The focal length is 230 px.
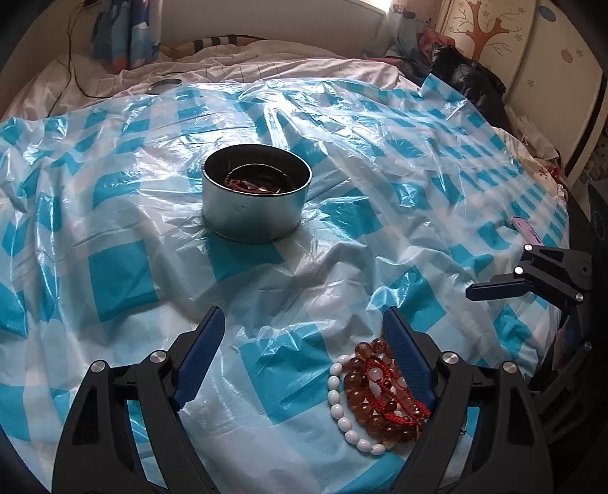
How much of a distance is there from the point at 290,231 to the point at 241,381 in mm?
132

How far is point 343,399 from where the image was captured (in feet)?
0.407

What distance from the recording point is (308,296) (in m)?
0.172

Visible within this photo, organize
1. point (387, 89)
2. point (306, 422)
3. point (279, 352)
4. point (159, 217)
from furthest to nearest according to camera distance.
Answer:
1. point (387, 89)
2. point (159, 217)
3. point (279, 352)
4. point (306, 422)

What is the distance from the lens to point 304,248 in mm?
198

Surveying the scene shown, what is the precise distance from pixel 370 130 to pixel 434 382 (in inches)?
16.82

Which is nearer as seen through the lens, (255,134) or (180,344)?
(180,344)

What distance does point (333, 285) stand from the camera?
18.1 centimetres

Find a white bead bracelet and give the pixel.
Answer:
[339,416]

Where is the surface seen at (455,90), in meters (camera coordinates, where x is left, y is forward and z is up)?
(-0.567, 0.574, 0.581)

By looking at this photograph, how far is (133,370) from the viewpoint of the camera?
0.061 m

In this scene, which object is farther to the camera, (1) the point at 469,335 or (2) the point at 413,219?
(2) the point at 413,219

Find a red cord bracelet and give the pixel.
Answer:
(384, 388)

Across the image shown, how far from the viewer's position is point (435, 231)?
0.226 metres

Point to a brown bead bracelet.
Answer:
(365, 399)

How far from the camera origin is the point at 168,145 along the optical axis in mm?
257

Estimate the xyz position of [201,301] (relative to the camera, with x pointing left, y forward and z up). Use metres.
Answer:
(0.073, 0.156, -0.039)

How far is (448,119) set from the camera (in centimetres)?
61.5

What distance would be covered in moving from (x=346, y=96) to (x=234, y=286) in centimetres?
56.1

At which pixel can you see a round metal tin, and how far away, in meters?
(255,200), 0.164 meters

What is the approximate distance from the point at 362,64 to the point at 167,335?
1.048 meters
